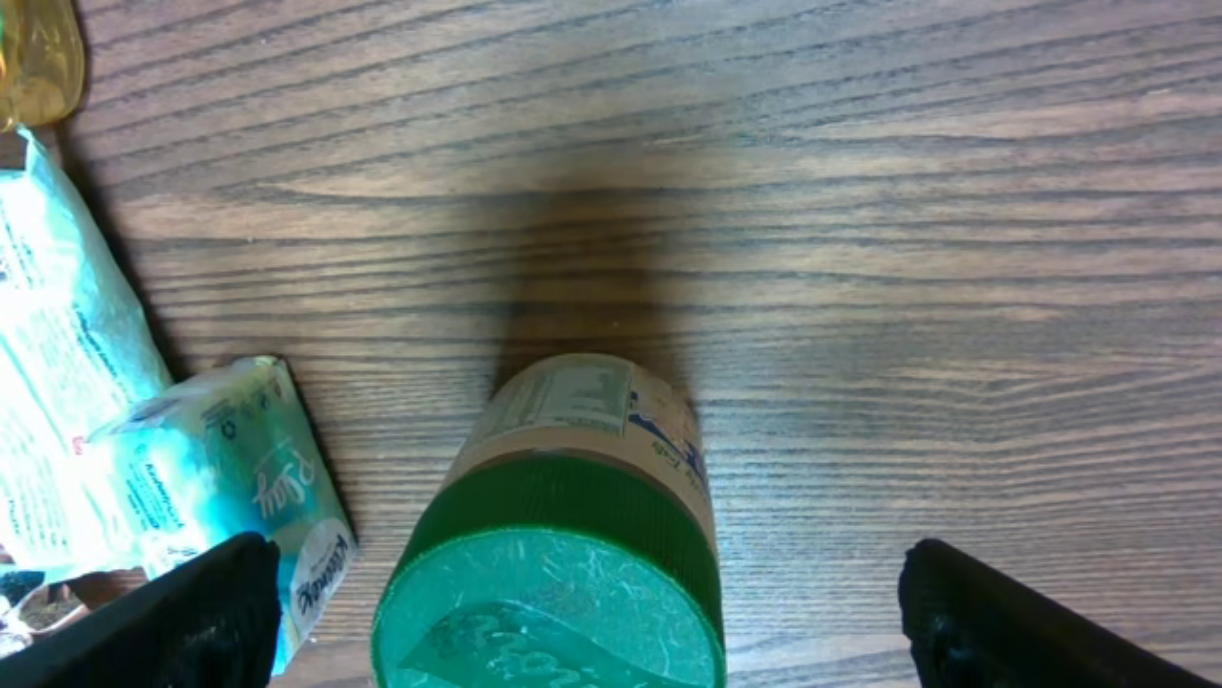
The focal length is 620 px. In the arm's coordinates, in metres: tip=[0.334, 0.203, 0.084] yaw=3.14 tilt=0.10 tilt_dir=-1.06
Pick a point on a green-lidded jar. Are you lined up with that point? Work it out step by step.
Green-lidded jar: pixel (554, 593)
Going straight down, the gripper lands at: (606, 547)
Error right in the picture ≈ -0.008 m
Error up in the picture ≈ -0.007 m
Picture right, in the arm's axes = (cos(yaw), sin(yaw)) = (cos(3.14), sin(3.14)) = (-1.000, 0.002)
Picture up, in the arm's axes = (-sin(yaw), cos(yaw)) = (-0.002, -1.000)
Move = error right × picture right + error up × picture up = -0.008 × (-1.000, 0.002) + (-0.007) × (-0.002, -1.000) = (0.008, 0.007) m
Target = tip + move = (0.334, 0.203) + (0.008, 0.007) = (0.342, 0.210) m
Distance to move = √(0.008² + 0.007²) = 0.011 m
Lined up (within 0.02 m)? 0.011 < 0.02, so yes
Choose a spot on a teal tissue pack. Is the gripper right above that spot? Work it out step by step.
Teal tissue pack: pixel (210, 467)
Going straight down, the gripper lands at: (606, 547)
Error right in the picture ≈ -0.099 m
Error up in the picture ≈ -0.015 m, ignoring height (the point only appears above the landing spot because of the viewpoint)
Picture right, in the arm's axes = (cos(yaw), sin(yaw)) = (cos(3.14), sin(3.14)) = (-1.000, 0.002)
Picture up, in the arm's axes = (-sin(yaw), cos(yaw)) = (-0.002, -1.000)
Move = error right × picture right + error up × picture up = -0.099 × (-1.000, 0.002) + (-0.015) × (-0.002, -1.000) = (0.099, 0.015) m
Target = tip + move = (0.334, 0.203) + (0.099, 0.015) = (0.433, 0.218) m
Distance to move = √(0.099² + 0.015²) = 0.100 m
Lined up (within 0.02 m)? 0.100 ≥ 0.02, so no
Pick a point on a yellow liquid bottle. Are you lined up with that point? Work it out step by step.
Yellow liquid bottle: pixel (41, 50)
Going straight down, the gripper lands at: (606, 547)
Error right in the picture ≈ -0.144 m
Error up in the picture ≈ 0.081 m
Picture right, in the arm's axes = (cos(yaw), sin(yaw)) = (cos(3.14), sin(3.14)) = (-1.000, 0.002)
Picture up, in the arm's axes = (-sin(yaw), cos(yaw)) = (-0.002, -1.000)
Move = error right × picture right + error up × picture up = -0.144 × (-1.000, 0.002) + 0.081 × (-0.002, -1.000) = (0.144, -0.081) m
Target = tip + move = (0.334, 0.203) + (0.144, -0.081) = (0.478, 0.122) m
Distance to move = √(0.144² + (-0.081)²) = 0.165 m
Lined up (within 0.02 m)? 0.165 ≥ 0.02, so no
